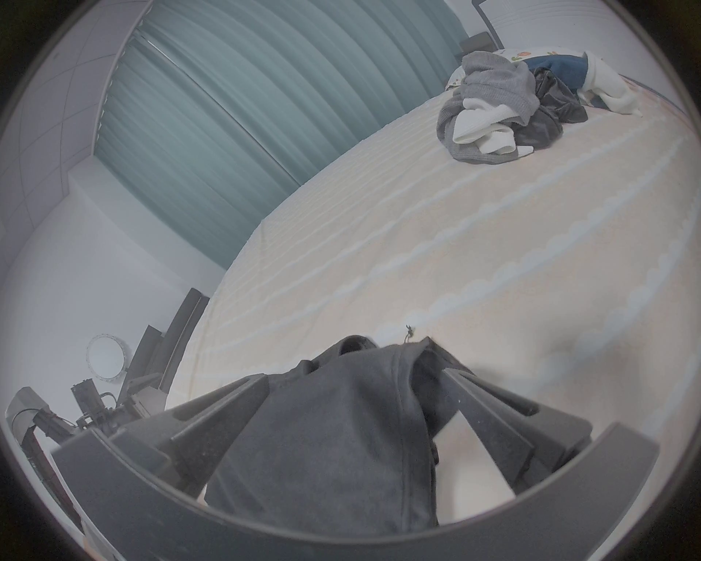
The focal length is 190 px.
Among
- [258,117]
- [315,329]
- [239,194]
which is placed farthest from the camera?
[239,194]

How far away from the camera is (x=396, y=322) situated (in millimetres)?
168

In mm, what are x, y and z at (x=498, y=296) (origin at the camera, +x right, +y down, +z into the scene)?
(112, 12, 122)

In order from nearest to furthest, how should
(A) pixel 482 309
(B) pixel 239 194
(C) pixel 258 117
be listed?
(A) pixel 482 309 < (C) pixel 258 117 < (B) pixel 239 194

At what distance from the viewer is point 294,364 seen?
0.22m

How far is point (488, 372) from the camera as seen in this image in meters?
0.10

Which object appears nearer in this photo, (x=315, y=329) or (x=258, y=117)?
(x=315, y=329)

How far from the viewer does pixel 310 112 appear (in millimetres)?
1042

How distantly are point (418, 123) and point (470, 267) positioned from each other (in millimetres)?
679

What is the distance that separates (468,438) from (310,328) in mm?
200

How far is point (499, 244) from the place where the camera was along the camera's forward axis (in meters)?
0.14

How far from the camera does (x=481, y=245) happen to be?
15.3 centimetres

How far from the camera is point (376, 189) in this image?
1.208 feet

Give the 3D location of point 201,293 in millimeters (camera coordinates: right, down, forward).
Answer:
(-1815, 157, 1941)

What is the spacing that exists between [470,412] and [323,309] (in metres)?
0.20

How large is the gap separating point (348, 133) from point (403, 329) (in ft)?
4.89

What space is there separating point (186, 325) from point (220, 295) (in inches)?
63.16

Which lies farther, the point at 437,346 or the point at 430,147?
the point at 430,147

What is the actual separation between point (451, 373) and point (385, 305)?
108mm

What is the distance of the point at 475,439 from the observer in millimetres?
80

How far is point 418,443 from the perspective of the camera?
9.0cm

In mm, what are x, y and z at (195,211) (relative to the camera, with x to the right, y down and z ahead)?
(-1660, -746, 1614)

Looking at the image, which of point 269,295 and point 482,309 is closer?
point 482,309
